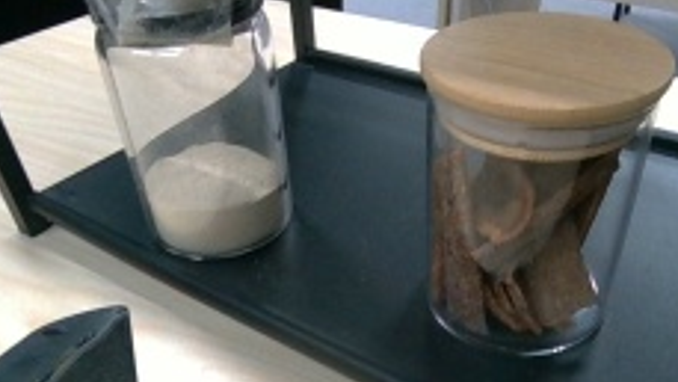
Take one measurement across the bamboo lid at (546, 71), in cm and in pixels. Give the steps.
True size ≈ 6.4 cm
Endpoints: (421, 71), (673, 71)
Apparent size = 673 − 421 = 252 px
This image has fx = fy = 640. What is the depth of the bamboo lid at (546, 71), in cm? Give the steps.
Distance = focal length × true size / apparent size = 640 × 6.4 / 252 = 16.3 cm
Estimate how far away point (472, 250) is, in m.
0.194
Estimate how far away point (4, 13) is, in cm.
88.6
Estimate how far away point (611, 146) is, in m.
0.165
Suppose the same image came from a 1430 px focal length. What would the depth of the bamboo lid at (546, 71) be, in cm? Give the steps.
Distance = focal length × true size / apparent size = 1430 × 6.4 / 252 = 36.3 cm
